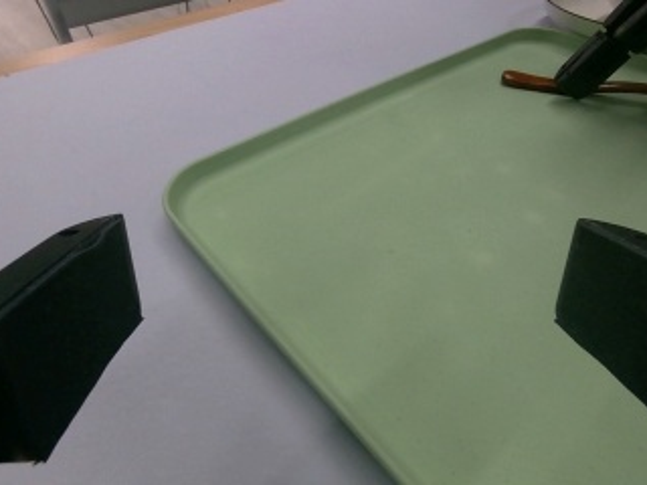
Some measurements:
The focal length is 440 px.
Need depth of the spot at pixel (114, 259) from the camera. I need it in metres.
About 0.084 metres.
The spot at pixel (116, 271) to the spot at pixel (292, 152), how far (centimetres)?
About 19.9 centimetres.
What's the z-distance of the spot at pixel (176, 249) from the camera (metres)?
About 0.217 metres.
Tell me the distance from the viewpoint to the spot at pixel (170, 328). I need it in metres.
About 0.184 metres.
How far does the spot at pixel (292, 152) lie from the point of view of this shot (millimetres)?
About 272 millimetres.
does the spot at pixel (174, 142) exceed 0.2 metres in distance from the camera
Yes.
